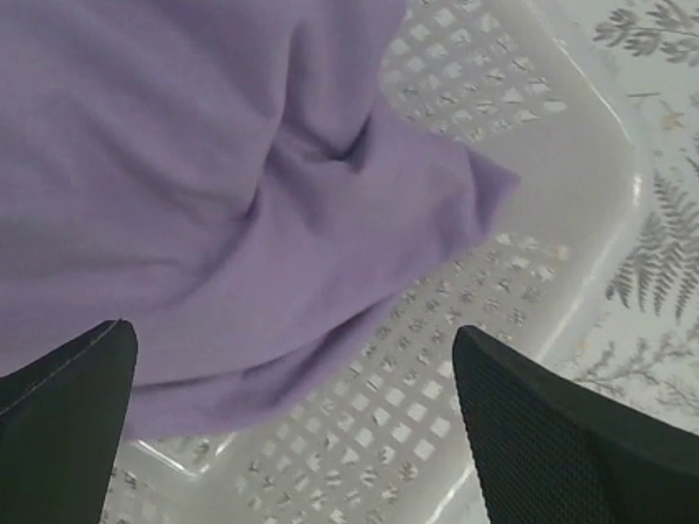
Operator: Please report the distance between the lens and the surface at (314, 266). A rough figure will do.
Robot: Approximately 0.27 m.
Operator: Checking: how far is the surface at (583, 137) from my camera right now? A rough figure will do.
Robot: 0.25 m.
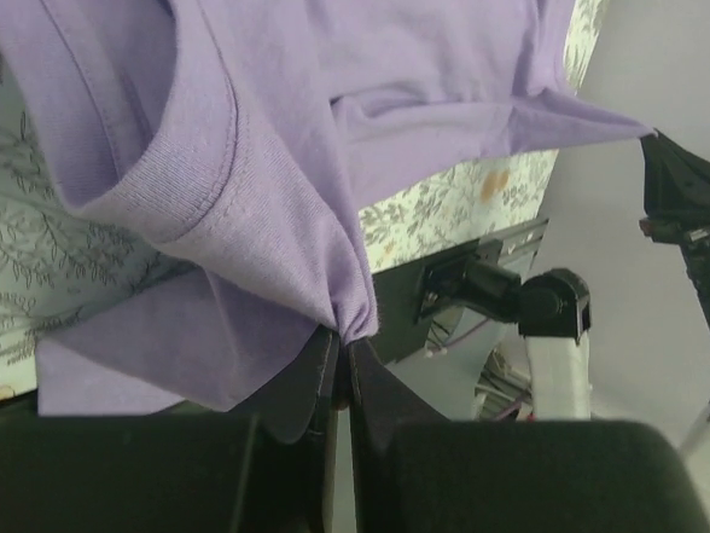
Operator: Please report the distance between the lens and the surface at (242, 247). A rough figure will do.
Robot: Approximately 0.13 m.
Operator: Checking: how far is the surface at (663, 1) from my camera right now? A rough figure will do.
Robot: 0.63 m.
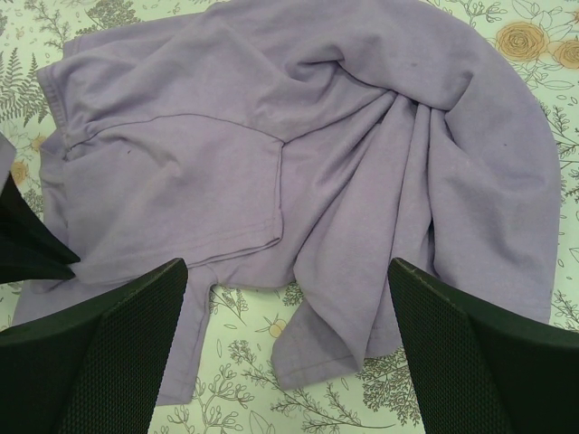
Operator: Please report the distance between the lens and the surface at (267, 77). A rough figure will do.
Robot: Approximately 0.33 m.
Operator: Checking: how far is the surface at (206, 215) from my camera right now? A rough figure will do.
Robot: 0.31 m.
